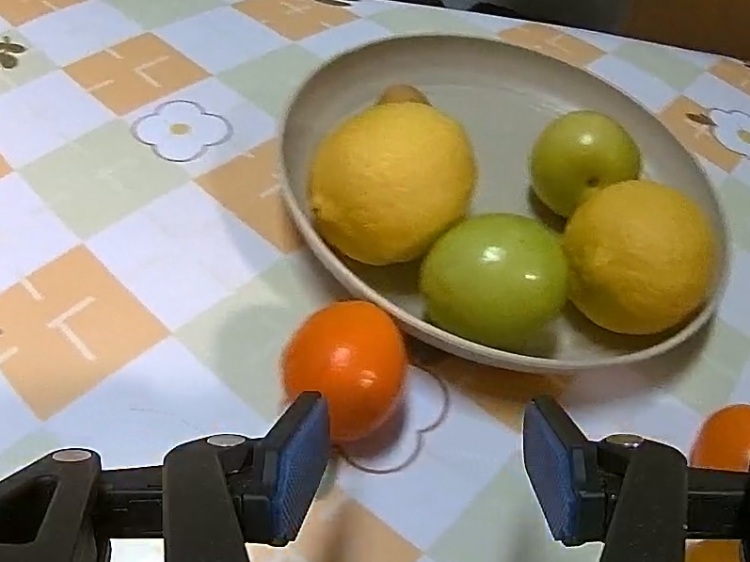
If the picture were mirrored horizontally, on which side of the green apple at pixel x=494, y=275 would the lemon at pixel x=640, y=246 show up, left or right? Left
Seen from the camera, does reaching the lemon from its right put the hand between the green apple and the lemon? No
